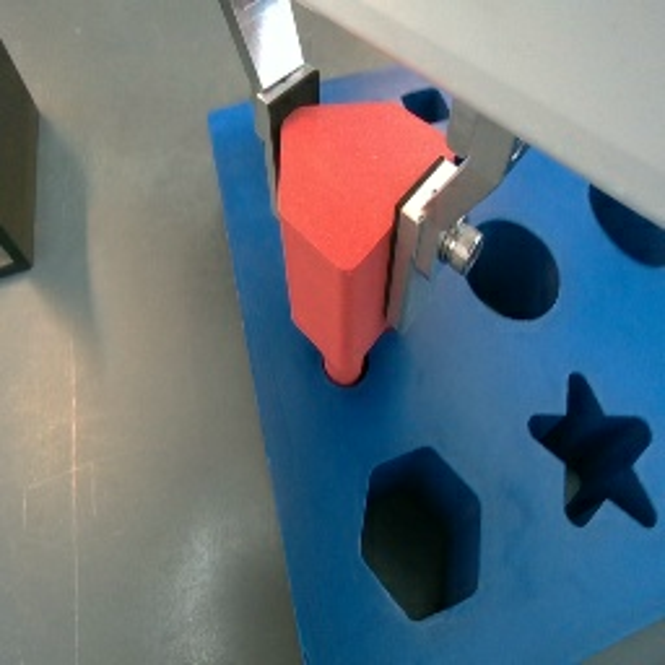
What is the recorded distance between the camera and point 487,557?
134 mm

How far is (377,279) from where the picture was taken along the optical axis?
0.118 meters

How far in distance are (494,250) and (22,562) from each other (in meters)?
0.249

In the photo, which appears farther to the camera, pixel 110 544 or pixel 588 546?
pixel 110 544

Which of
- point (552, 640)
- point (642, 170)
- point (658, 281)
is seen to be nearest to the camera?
point (642, 170)

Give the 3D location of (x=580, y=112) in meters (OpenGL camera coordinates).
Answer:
(0.040, 0.026, -0.064)

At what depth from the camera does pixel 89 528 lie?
0.185 m

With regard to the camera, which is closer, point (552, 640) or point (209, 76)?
point (552, 640)

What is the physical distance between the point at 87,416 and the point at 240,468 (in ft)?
0.274

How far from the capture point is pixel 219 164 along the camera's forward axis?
0.206 meters

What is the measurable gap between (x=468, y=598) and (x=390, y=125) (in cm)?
11.6

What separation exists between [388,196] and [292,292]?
3.9cm

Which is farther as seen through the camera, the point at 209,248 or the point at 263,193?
the point at 209,248

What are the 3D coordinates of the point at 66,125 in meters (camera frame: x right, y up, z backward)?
(-0.190, 0.113, -0.294)

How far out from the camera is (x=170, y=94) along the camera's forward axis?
307 millimetres

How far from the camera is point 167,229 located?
255mm

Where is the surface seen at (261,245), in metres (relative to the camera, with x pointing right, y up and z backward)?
(-0.029, 0.030, -0.186)

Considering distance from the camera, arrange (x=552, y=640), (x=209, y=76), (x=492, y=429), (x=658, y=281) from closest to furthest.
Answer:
(x=552, y=640)
(x=492, y=429)
(x=658, y=281)
(x=209, y=76)

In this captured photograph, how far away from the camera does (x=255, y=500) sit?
0.191 meters

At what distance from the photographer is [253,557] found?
18.1 cm

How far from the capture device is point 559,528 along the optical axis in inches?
5.41

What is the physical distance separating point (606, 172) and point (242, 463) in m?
0.172

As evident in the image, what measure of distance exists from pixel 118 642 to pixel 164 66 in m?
0.301
